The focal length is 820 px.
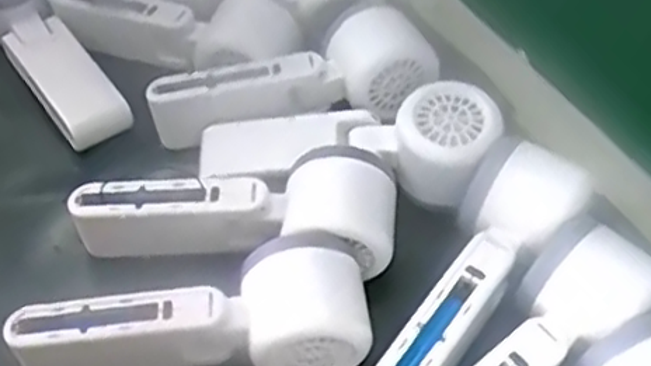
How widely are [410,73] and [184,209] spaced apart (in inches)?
6.14

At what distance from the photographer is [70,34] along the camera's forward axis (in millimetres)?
514

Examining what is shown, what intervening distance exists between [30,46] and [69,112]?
57 millimetres

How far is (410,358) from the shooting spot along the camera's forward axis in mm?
374

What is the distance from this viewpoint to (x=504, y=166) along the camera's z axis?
0.419 m

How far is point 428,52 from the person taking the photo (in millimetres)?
482

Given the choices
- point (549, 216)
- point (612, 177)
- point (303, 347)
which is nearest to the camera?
point (303, 347)

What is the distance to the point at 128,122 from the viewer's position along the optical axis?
1.631ft

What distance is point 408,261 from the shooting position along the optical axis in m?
0.442

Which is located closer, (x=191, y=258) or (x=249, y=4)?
(x=191, y=258)

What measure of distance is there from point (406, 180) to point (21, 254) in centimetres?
21.2

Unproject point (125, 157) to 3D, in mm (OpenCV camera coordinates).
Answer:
(-120, -15, 491)

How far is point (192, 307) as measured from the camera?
38.1 centimetres

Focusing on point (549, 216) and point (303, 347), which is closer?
point (303, 347)

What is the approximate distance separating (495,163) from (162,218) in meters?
0.173

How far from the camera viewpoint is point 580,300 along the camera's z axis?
0.385 meters

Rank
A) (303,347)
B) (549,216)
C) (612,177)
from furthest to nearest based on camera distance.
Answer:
1. (612,177)
2. (549,216)
3. (303,347)

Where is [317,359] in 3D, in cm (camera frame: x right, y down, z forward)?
(-0.4, 8.3, 38.5)

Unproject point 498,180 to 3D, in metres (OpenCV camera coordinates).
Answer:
(0.088, -0.001, 0.420)

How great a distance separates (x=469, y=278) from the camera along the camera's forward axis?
1.300 feet

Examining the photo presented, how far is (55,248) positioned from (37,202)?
0.122 ft

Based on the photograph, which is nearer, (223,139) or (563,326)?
(563,326)

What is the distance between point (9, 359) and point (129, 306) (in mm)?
67
